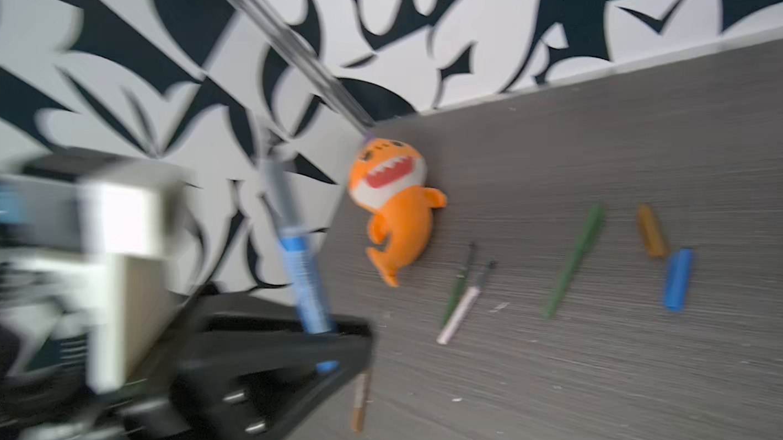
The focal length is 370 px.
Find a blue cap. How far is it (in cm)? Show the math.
Location: (678, 279)
Endpoints: (673, 312), (682, 249)
Span in the image = sqrt((682 - 673)**2 + (312 - 249)**2) = 64 px
Actual span ~ 6.1 cm
Depth = focal length * actual span / span in the image = 370 * 6.1 / 64 = 35.3 cm
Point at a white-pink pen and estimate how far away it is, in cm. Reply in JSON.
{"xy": [465, 307], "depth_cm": 48.4}
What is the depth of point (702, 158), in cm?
40.0
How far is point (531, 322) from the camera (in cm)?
43.2
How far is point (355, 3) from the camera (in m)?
0.60
